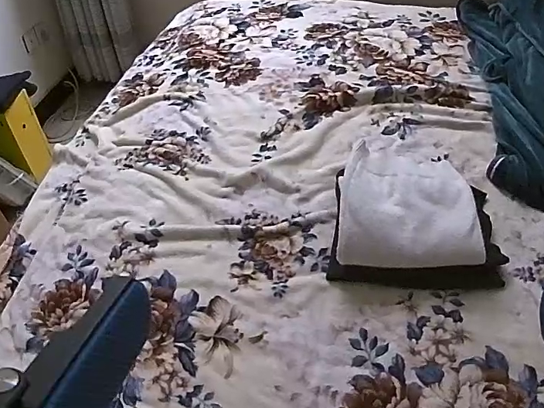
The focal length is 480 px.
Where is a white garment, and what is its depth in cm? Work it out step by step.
Pixel: (406, 210)
Edge pixels: (340, 201), (476, 210)
Span in the image = √((476 − 340)² + (210 − 201)²) = 136 px
Real span ≈ 23.3 cm
Distance from the camera = focal length × real span / span in the image = 480 × 23.3 / 136 = 82.2 cm
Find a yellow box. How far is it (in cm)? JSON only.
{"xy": [15, 134], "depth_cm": 137.0}
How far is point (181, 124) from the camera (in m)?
1.06
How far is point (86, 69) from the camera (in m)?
1.99
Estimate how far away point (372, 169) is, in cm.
85.0
